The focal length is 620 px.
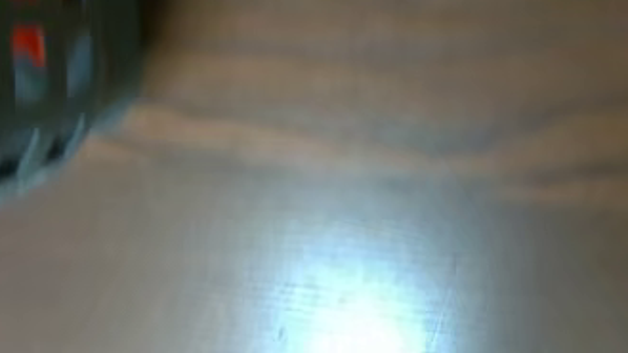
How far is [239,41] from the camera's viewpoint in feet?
0.818

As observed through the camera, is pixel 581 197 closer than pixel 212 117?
Yes

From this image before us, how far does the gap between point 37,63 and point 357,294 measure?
139mm

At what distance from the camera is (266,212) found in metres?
0.261

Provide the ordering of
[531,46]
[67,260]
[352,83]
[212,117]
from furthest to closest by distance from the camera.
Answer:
1. [67,260]
2. [212,117]
3. [352,83]
4. [531,46]

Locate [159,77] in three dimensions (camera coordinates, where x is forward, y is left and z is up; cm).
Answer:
(26.5, 6.1, 4.0)

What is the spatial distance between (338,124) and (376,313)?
7.9 centimetres

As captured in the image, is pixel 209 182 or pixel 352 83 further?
pixel 209 182

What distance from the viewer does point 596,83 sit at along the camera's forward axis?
0.205 metres

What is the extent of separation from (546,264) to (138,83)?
17.7 centimetres

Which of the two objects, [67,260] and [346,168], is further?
[67,260]

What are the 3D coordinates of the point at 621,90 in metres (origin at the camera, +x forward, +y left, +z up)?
(0.202, -0.107, 0.030)

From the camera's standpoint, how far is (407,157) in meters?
0.235

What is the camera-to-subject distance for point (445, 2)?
21.8 cm

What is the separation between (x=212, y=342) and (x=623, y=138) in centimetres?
19.3

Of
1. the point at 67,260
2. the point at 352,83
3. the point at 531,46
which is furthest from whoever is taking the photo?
the point at 67,260

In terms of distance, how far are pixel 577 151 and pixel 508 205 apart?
0.105 ft

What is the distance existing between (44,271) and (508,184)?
21.5 centimetres

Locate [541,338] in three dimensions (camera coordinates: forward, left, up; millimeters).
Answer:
(230, -88, -64)

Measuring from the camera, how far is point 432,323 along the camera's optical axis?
24.5 cm

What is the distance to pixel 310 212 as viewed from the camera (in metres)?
0.254

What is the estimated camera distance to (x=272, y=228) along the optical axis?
0.261 meters

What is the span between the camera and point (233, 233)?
268 millimetres
